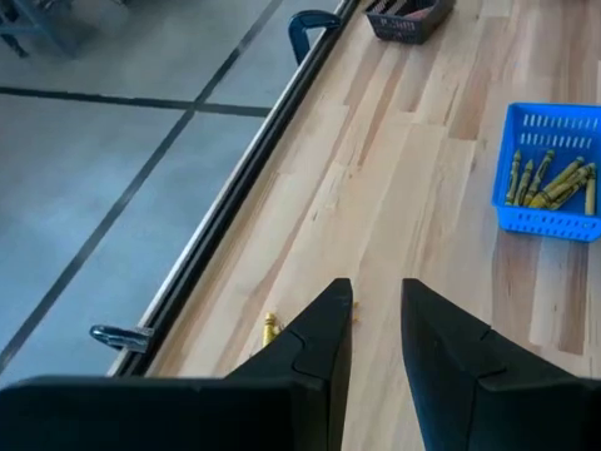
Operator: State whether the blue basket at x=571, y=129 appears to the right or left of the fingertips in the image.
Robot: Right
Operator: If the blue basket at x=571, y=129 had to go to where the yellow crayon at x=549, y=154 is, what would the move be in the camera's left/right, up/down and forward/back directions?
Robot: 0.7 in left, 1.0 in down and 0.6 in forward
